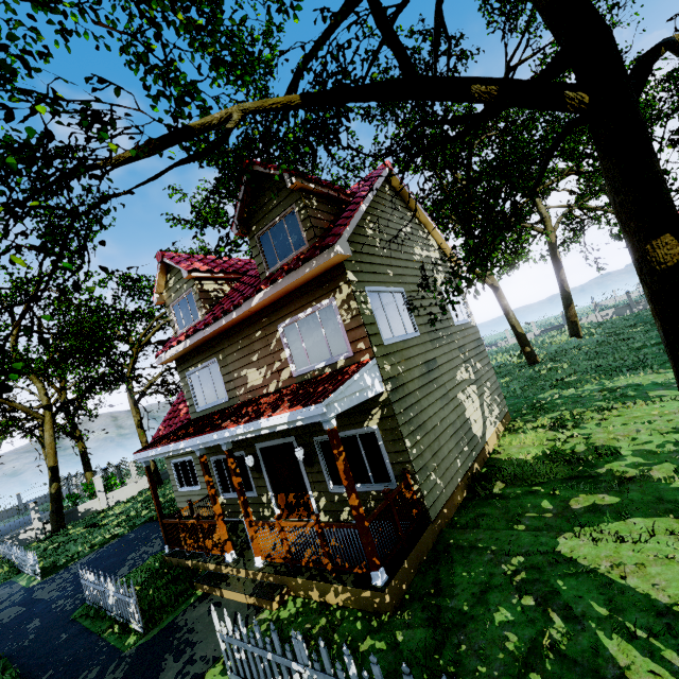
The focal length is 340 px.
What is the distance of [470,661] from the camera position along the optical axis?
416 centimetres

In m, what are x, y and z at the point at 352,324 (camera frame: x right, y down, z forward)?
(0.29, -0.34, 7.43)

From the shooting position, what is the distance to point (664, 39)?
4.29 metres

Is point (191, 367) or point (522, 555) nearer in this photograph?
point (522, 555)

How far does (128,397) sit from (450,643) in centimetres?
2506

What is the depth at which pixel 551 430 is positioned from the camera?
1073 cm

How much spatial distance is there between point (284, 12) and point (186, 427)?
34.6 ft

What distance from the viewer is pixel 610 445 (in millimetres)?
8445

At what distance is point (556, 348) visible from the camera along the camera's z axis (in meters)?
27.1

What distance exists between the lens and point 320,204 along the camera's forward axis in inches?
328

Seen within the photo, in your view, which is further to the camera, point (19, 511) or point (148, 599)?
point (19, 511)

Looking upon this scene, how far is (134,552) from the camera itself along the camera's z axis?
12.3 m

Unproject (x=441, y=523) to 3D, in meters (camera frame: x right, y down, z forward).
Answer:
(2.16, 3.89, 7.17)

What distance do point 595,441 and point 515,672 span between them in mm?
6976

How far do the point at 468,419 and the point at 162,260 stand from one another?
10.9 metres

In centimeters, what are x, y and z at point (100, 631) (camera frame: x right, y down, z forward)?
(-546, 667, 775)

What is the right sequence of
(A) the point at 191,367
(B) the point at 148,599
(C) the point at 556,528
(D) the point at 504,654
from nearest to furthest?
(D) the point at 504,654 → (C) the point at 556,528 → (B) the point at 148,599 → (A) the point at 191,367

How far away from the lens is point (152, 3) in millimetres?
5621

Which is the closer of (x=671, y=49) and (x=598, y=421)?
(x=671, y=49)

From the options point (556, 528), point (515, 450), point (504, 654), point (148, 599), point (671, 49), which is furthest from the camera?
point (515, 450)

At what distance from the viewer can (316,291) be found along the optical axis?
312 inches

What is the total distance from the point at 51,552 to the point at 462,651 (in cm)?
1958

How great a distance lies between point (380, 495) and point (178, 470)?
11.2 metres
